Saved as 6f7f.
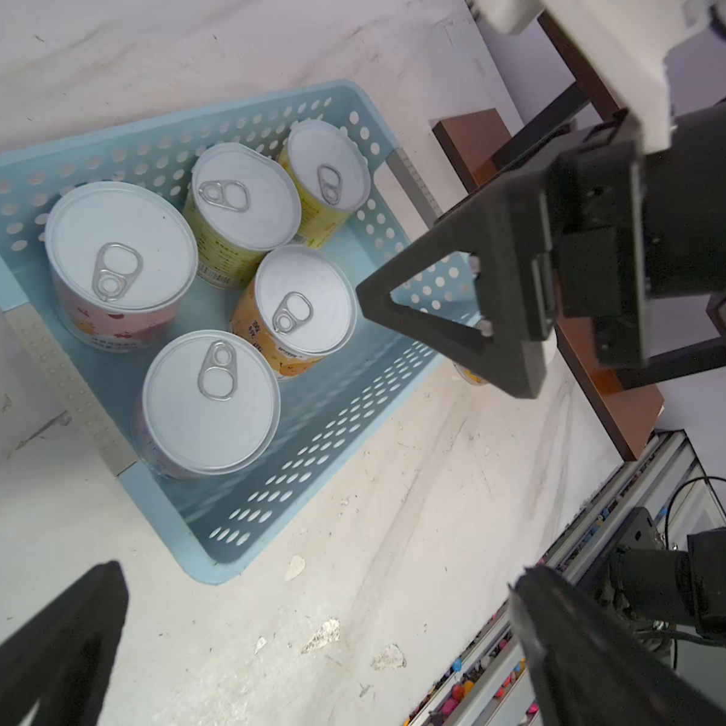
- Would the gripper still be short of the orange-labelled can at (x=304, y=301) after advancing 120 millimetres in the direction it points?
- yes
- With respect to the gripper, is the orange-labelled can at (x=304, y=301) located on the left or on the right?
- left
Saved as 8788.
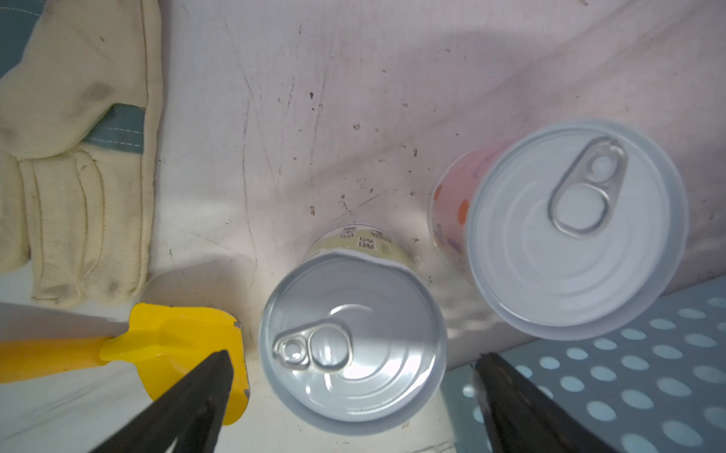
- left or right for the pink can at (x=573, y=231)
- right
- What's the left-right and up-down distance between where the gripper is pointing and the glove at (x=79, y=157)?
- 158 millimetres to the left; 54 millimetres up
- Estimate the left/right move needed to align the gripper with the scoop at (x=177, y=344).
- 117 millimetres to the left
